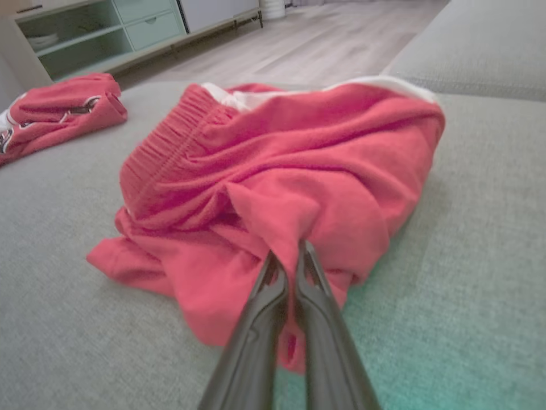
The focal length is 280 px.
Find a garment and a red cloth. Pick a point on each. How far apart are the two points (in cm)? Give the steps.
Garment: at (268, 167), depth ≈ 12.3 cm
Red cloth: at (63, 110), depth ≈ 32.8 cm
Offset in the image plane ≈ 28.5 cm
Depth offset = 32.8 - 12.3 = 20.5 cm
Total distance = sqrt(offset in the image plane^2 + depth offset^2) = sqrt(28.5^2 + 20.5^2) = 35.1 cm
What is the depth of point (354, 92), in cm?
14.1
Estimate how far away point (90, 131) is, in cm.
31.6
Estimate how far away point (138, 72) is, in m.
2.075
